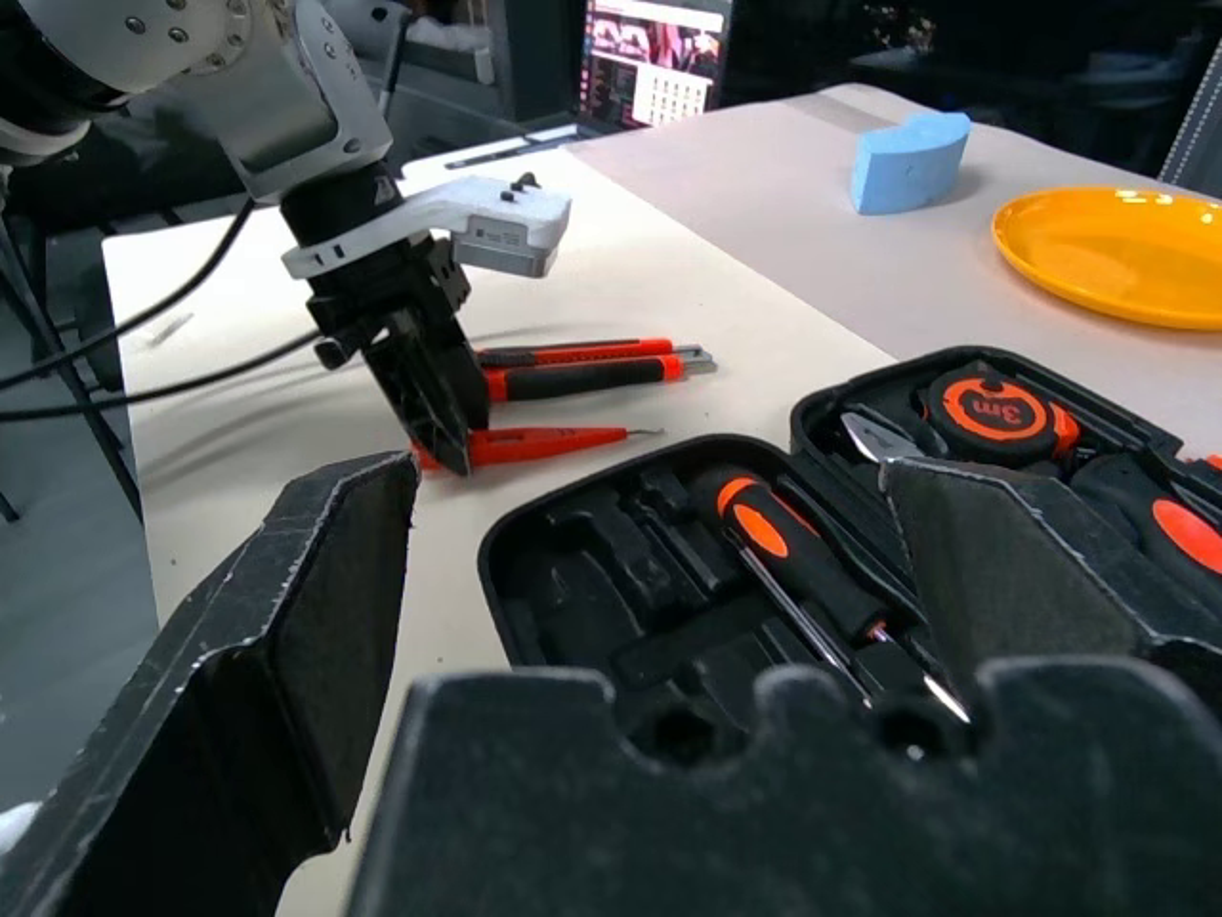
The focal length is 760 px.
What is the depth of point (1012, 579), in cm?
7.3
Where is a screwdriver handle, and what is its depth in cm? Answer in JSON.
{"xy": [736, 501], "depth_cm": 30.3}
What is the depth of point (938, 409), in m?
0.338
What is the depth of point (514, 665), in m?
0.247
